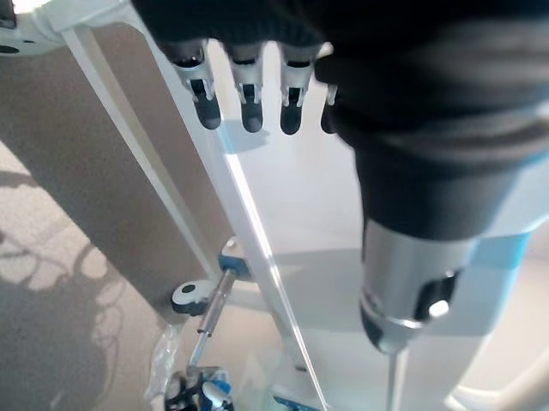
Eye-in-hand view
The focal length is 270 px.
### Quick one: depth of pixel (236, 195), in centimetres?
22.4 centimetres

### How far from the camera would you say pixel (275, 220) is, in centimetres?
23.1 centimetres

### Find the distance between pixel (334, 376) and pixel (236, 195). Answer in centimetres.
31.7 centimetres

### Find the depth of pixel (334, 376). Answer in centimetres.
38.6 centimetres

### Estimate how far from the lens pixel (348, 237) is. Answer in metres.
0.216 metres

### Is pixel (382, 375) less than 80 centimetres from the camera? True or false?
True

